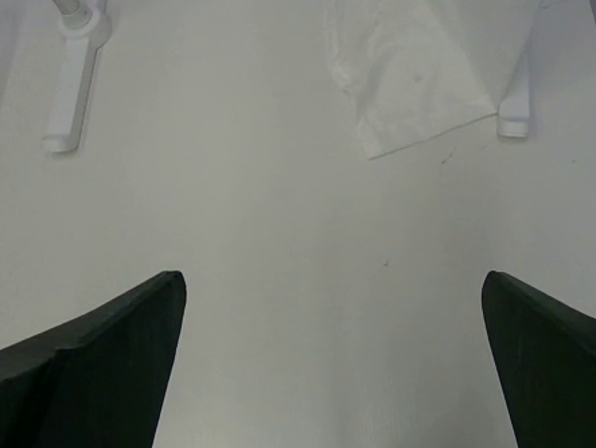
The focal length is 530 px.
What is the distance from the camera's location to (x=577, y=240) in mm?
463

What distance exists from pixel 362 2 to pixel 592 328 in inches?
23.10

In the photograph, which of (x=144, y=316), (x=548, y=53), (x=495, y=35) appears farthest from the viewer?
(x=548, y=53)

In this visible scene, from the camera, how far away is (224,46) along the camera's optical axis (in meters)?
0.630

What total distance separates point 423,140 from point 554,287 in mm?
190

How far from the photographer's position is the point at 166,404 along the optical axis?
0.482 metres

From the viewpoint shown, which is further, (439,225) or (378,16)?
(378,16)

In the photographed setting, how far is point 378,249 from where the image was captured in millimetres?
497

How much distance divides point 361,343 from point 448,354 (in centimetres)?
7.6

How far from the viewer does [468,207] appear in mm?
494

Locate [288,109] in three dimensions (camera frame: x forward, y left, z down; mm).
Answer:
(578, 10, -125)

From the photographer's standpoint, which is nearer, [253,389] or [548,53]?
[253,389]

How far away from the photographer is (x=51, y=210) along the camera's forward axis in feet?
1.924

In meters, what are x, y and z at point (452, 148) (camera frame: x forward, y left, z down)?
(0.522, -0.157, -0.076)

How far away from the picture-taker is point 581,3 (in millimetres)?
560

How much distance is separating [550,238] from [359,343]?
200 mm

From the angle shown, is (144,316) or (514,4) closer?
(144,316)

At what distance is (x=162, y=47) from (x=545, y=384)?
25.03 inches

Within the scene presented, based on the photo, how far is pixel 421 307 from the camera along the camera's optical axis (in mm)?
468

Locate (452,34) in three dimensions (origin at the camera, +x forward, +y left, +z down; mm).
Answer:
(558, -169, -207)

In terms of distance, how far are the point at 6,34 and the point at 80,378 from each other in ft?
2.489

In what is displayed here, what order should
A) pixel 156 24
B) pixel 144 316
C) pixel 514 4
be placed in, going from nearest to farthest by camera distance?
pixel 144 316, pixel 514 4, pixel 156 24

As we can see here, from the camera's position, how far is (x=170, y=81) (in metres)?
0.625
